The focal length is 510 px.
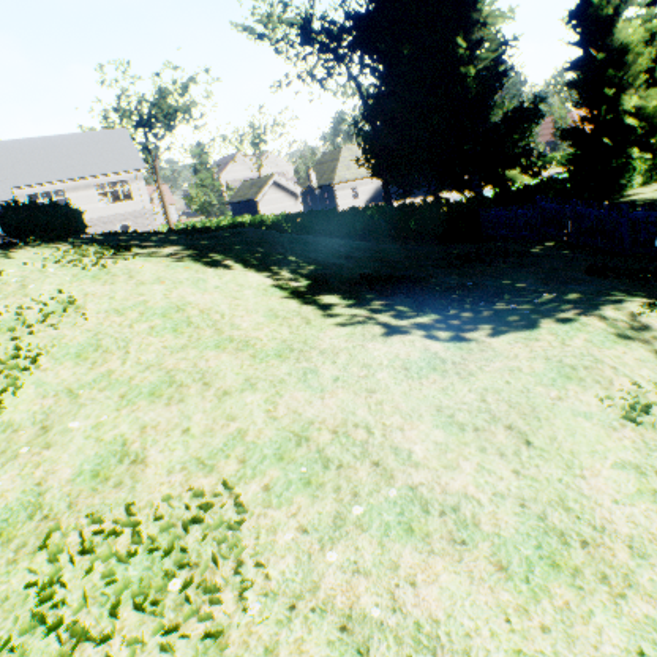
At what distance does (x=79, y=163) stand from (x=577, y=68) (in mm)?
40575

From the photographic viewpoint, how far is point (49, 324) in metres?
7.32

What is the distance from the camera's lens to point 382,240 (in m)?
29.1

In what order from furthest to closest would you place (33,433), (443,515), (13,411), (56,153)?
(56,153)
(13,411)
(33,433)
(443,515)

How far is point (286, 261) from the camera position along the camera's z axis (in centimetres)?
1085

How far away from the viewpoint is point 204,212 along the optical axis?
76.0 meters

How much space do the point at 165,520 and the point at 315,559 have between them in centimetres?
114

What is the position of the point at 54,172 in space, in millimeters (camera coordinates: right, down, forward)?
(-22734, -13234, 43613)

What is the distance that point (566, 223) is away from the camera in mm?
13840

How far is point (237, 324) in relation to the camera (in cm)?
760

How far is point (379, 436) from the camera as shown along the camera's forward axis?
445cm

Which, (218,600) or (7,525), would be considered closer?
(218,600)

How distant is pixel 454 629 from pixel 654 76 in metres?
41.1

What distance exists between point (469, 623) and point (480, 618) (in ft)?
0.21

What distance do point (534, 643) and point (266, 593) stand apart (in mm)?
1480

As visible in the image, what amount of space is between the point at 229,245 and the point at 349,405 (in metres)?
7.40

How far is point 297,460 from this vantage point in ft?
14.2

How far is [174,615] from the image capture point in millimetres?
3127

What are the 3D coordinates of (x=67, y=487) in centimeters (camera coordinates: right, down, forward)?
(-205, 123, 439)

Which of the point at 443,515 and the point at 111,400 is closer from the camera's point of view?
the point at 443,515

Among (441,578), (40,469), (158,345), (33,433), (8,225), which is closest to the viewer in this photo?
(441,578)

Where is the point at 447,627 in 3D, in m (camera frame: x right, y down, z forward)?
(0.65, 1.58, 2.81)

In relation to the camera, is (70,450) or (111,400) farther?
(111,400)
